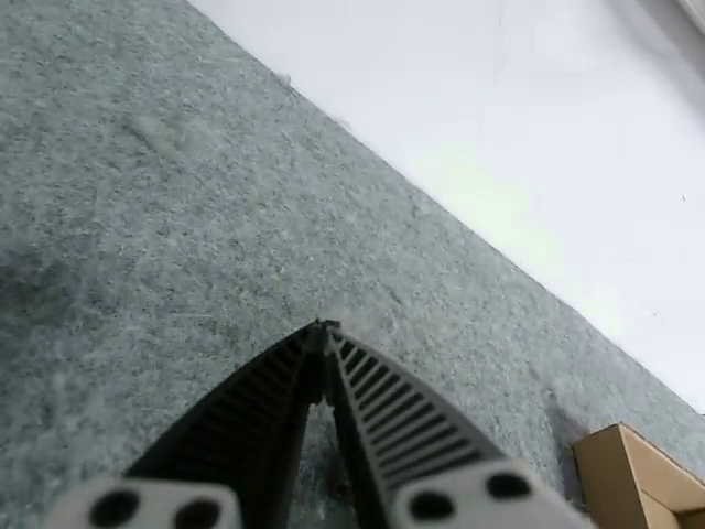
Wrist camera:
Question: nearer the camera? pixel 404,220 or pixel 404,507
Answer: pixel 404,507

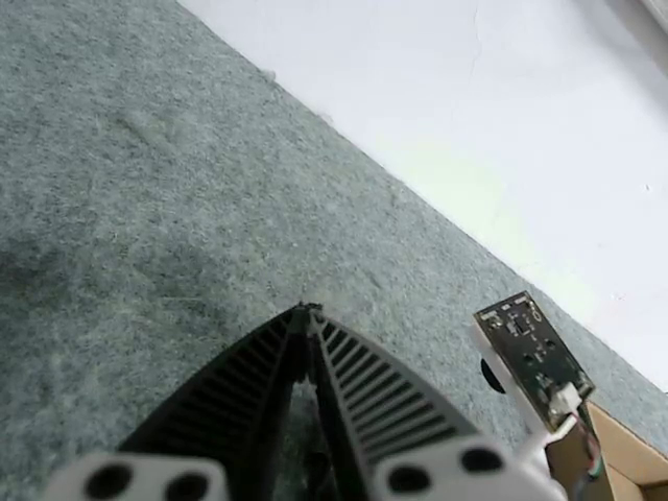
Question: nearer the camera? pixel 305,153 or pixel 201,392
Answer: pixel 201,392

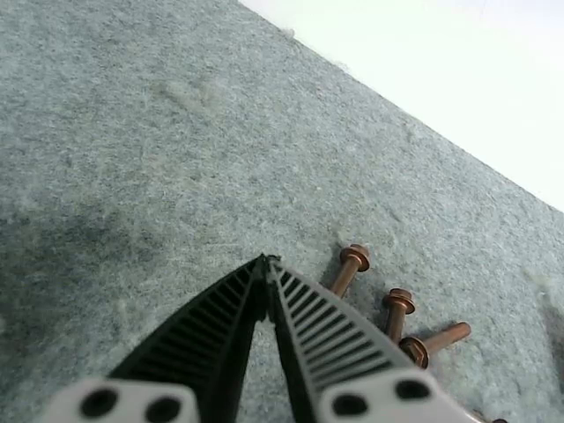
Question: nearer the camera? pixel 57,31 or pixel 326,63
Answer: pixel 57,31

